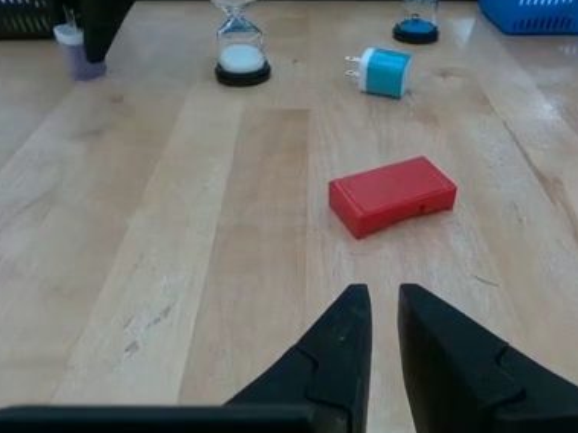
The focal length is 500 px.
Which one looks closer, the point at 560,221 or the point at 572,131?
the point at 560,221

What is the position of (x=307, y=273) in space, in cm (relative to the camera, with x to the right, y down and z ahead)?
(0.9, 2.7, 23.5)

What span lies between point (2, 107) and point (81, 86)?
0.058m

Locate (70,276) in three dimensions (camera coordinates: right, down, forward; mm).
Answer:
(-102, 28, 242)

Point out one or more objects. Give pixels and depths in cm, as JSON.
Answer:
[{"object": "red block", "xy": [394, 197], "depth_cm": 25.3}]

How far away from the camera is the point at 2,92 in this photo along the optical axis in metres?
0.407

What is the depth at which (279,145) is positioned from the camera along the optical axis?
0.327 m

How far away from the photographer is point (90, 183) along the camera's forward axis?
303mm

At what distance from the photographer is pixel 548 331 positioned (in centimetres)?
20.0

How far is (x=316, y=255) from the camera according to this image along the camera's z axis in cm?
24.4

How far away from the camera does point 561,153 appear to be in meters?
0.307

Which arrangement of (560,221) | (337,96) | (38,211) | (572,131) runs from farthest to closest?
(337,96) > (572,131) > (38,211) > (560,221)

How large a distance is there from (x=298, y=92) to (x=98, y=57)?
0.158 metres

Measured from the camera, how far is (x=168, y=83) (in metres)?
0.412

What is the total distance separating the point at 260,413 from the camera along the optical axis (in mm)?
36

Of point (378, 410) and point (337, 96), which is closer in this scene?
point (378, 410)

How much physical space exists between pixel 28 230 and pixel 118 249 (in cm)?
5.3

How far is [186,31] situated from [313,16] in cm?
13.5
